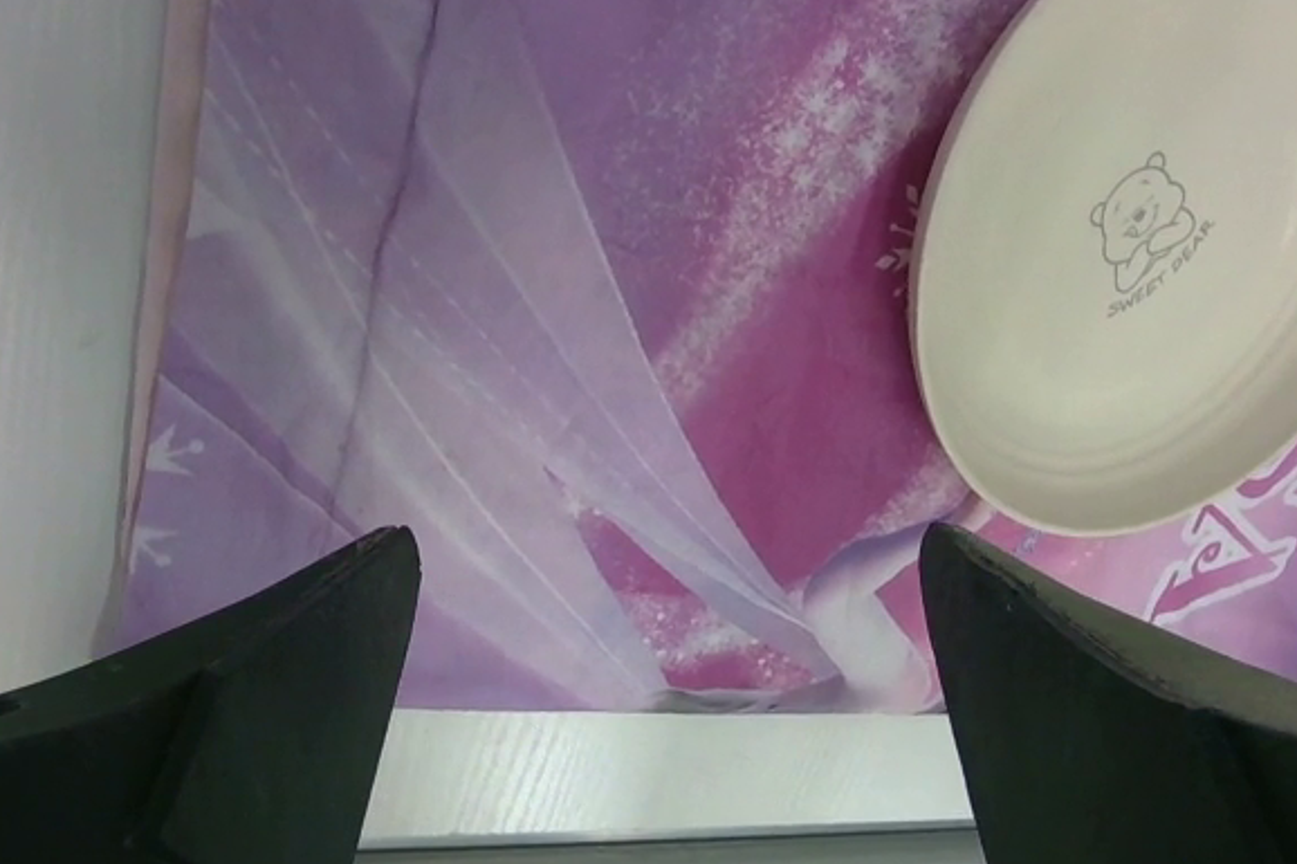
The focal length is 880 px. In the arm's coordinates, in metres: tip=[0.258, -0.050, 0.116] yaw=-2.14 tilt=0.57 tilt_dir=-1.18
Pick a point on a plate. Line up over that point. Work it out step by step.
Plate: pixel (1138, 290)
Going straight down, the gripper lands at: (541, 366)
Error right in the picture ~ 0.198 m
Error up in the picture ~ 0.003 m
Picture right, in the arm's axes = (cos(yaw), sin(yaw)) = (cos(-2.14), sin(-2.14)) = (-0.539, -0.842)
Picture up, in the arm's axes = (-sin(yaw), cos(yaw)) = (0.842, -0.539)
Move = error right * picture right + error up * picture up = 0.198 * (-0.539, -0.842) + 0.003 * (0.842, -0.539) = (-0.104, -0.168) m
New position = tip + move = (0.258, -0.050) + (-0.104, -0.168) = (0.154, -0.218) m
Length of the move = sqrt((-0.104)**2 + (-0.168)**2) = 0.198 m
Lined up before moving (within 0.02 m)? 0.198 >= 0.02, so no
